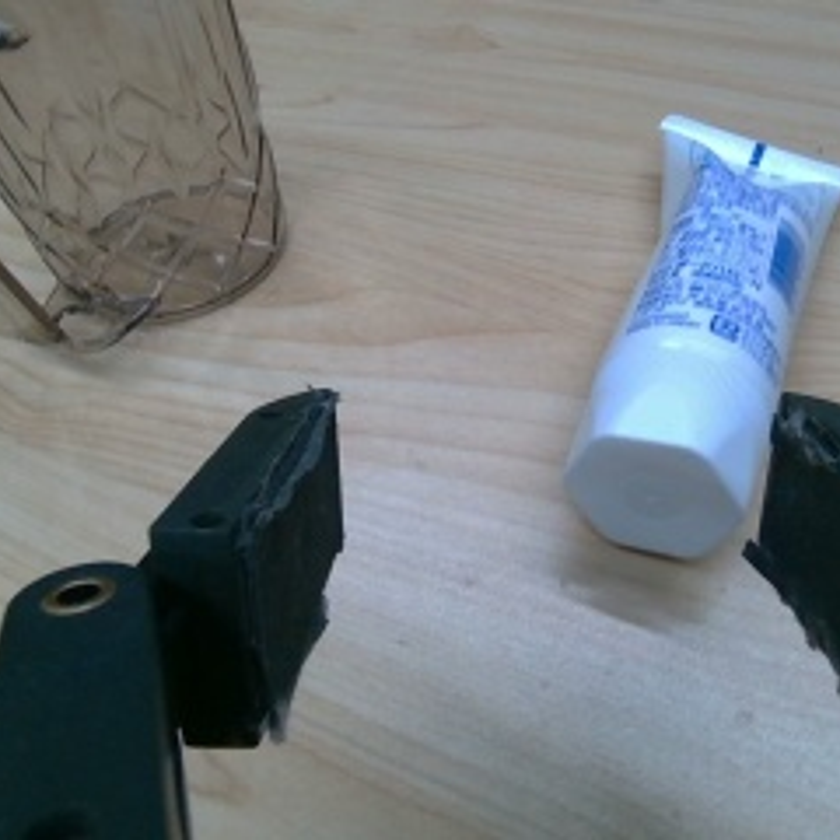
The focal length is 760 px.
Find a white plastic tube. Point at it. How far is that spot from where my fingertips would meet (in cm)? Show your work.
Where the fingertips would meet: at (552, 464), depth ≈ 11.2 cm
White plastic tube: at (670, 435), depth ≈ 13.8 cm
Ahead = object depth - fingertip depth = 13.8 - 11.2 = 2.6 cm
Right of the fingertips ≈ 2.3 cm
Down from the fingertips ≈ -0.4 cm
Total distance = √(ahead² + right² + down²) = √(2.6² + 2.3² + (-0.4)²) = 3.5 cm
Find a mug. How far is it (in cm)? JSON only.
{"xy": [92, 92], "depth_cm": 16.7}
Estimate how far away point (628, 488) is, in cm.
15.0
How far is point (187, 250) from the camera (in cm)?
20.7
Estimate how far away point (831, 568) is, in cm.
8.0
